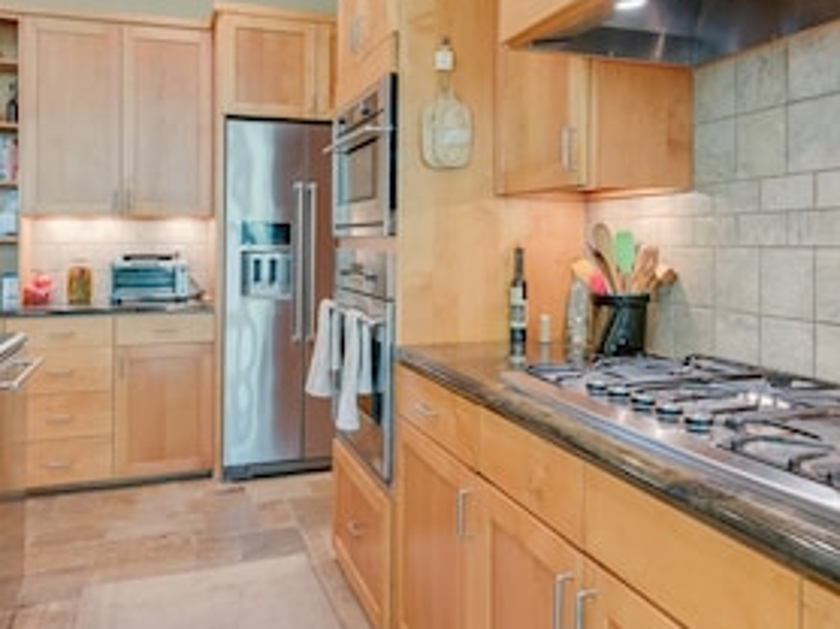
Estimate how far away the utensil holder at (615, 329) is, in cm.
202.7
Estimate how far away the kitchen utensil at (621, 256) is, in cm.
216.8
